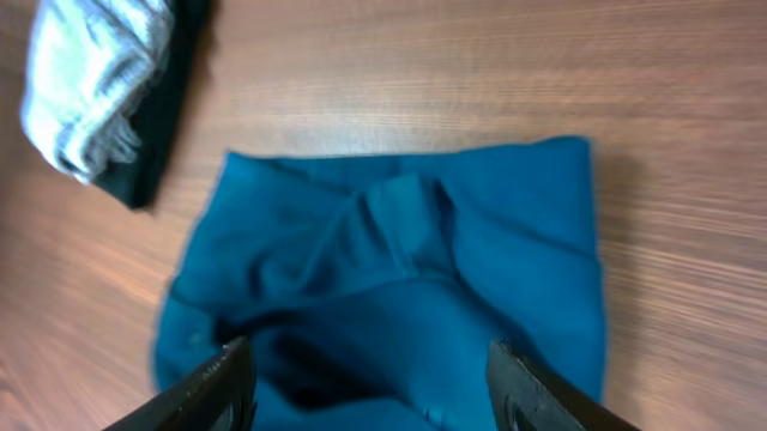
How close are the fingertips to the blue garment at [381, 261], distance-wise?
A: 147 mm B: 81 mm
A

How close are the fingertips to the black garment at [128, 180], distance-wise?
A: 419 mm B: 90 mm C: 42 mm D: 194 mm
A

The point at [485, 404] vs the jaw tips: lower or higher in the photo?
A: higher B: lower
B

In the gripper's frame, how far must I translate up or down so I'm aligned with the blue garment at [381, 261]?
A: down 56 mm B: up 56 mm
A

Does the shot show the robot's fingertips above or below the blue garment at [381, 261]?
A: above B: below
B

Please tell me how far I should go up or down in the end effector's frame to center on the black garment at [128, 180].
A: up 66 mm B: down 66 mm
B

